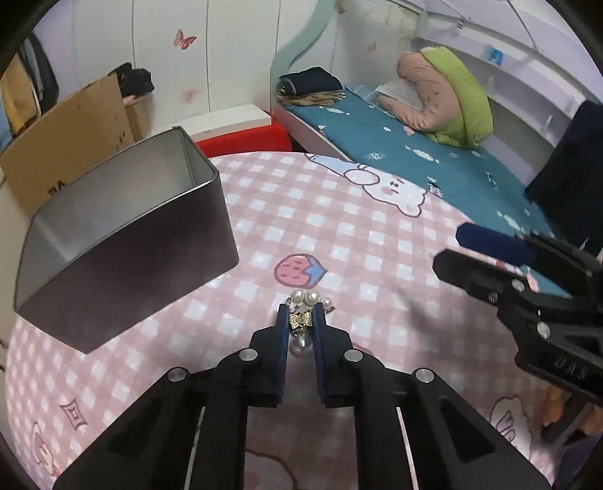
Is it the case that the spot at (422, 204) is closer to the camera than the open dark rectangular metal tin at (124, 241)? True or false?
false
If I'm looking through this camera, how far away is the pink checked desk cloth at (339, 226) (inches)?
The estimated depth of the pink checked desk cloth at (339, 226) from the camera is 7.0 in.
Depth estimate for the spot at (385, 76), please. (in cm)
The spot at (385, 76) sits 136.4 cm from the camera.
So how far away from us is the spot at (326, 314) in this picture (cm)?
From the viewpoint of this photo, the spot at (326, 314) is 13.6 cm away.
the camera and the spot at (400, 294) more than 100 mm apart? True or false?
true
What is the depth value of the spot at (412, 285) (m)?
Seen from the camera, the spot at (412, 285) lies at a depth of 0.151 m.
